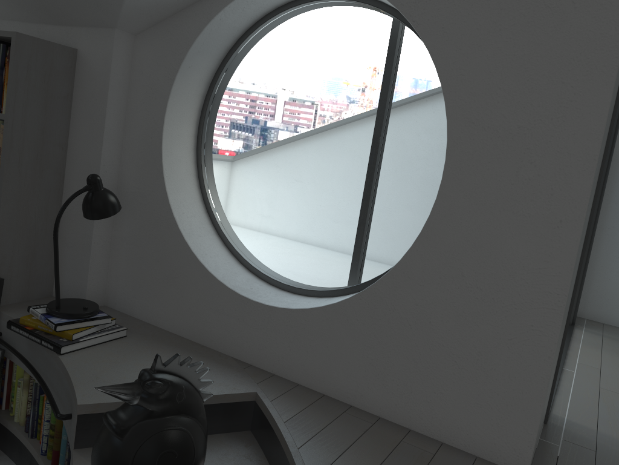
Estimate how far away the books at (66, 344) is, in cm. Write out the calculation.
Opposite edges: (6, 327), (126, 334)
True size ~ 56.6 cm
Size in pixels = sqrt((126 - 6)**2 + (334 - 327)**2) = 120 px
Focal length ~ 540 px
Distance from the camera = focal length * true size / size in pixels = 540 * 56.6 / 120 = 254.7 cm
